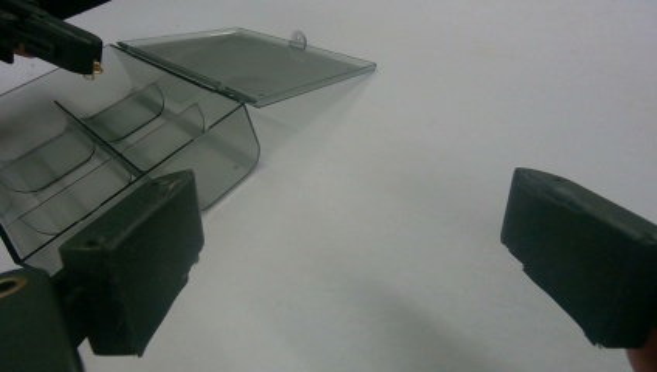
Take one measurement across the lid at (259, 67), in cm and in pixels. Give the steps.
Actual size ≈ 15.6 cm
Endpoints: (151, 62), (363, 73)
Size in pixels = √((363 − 151)² + (73 − 62)²) = 212 px
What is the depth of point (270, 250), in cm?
17.3
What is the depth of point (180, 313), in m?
0.156
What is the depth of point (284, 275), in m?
0.163
